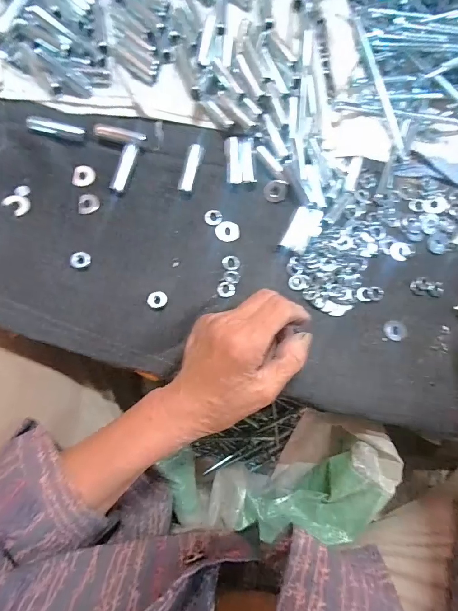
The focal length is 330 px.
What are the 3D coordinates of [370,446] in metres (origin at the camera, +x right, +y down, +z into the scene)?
(0.148, 0.147, 0.350)

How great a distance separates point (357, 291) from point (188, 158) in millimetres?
194

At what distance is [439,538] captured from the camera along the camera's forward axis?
1.148 ft

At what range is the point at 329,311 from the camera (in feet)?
0.99

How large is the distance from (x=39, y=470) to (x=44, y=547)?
1.92 inches

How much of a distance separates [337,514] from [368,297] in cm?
24.8

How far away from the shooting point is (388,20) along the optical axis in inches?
12.52

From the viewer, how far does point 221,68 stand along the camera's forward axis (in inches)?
12.02

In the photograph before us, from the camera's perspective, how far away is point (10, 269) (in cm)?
26.9

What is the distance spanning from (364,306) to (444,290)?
0.08m

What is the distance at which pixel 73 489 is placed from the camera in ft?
0.78

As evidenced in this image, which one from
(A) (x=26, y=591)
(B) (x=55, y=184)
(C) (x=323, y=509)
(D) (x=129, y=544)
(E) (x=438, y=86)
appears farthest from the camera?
(C) (x=323, y=509)

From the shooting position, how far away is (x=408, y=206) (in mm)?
323

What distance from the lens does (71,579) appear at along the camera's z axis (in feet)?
0.66

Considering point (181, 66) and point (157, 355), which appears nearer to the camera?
point (157, 355)

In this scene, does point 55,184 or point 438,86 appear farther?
point 438,86

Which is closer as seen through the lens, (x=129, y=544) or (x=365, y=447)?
(x=129, y=544)

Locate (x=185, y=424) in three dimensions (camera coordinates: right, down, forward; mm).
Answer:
(-32, 87, 243)

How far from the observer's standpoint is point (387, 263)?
315mm

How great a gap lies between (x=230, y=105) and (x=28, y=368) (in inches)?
11.75

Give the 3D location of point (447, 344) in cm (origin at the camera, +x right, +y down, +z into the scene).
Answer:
(20.1, 3.6, 30.8)

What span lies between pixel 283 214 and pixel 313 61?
0.16 m

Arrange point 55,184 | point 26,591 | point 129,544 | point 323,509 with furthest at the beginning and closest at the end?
point 323,509 → point 55,184 → point 129,544 → point 26,591
